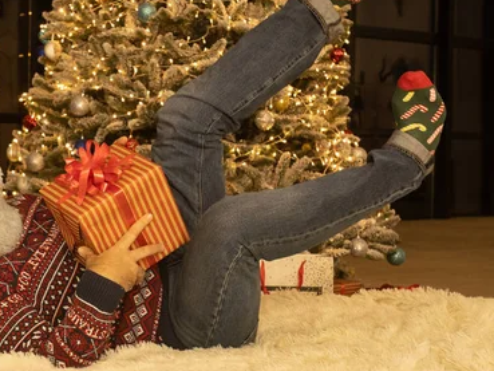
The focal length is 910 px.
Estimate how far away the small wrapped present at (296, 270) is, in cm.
342.8
